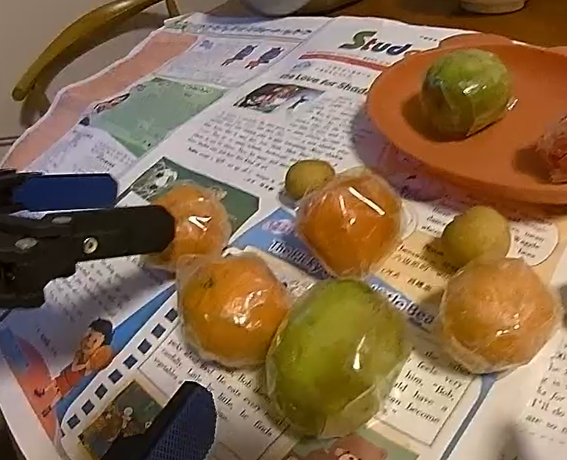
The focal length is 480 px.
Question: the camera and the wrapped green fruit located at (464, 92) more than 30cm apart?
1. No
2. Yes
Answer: 1.

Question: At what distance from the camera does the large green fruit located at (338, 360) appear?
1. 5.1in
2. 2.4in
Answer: 1.

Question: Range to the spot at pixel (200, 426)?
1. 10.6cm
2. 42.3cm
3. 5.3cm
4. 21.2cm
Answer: 1.

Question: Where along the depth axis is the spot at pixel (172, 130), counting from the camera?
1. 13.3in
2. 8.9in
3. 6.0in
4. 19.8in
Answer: 1.

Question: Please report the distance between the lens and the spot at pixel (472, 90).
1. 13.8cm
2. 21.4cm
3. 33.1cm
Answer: 2.

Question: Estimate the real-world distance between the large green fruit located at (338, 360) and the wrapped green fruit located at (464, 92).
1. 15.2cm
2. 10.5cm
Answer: 1.

